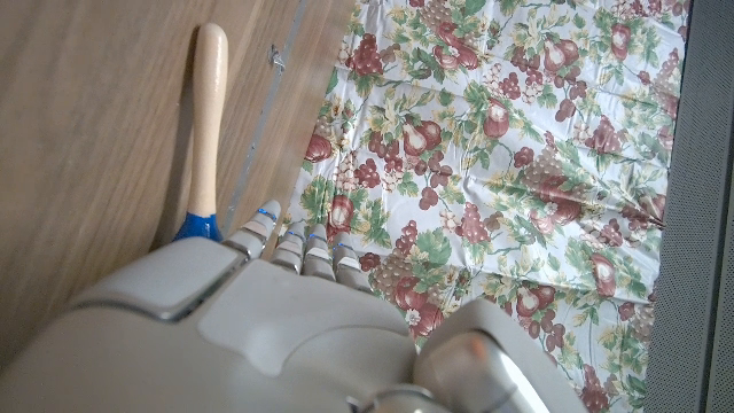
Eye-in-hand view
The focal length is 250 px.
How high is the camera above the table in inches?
~4.2 inches.
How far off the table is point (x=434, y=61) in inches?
~7.9 inches.
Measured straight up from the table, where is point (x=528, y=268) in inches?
~20.6 inches.
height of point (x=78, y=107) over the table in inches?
~0.0 inches.
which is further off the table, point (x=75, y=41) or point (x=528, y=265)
Point (x=528, y=265).
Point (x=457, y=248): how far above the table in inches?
~14.2 inches.
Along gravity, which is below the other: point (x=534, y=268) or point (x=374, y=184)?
Point (x=374, y=184).
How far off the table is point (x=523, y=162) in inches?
~18.2 inches.
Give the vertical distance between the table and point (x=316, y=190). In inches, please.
~1.7 inches.
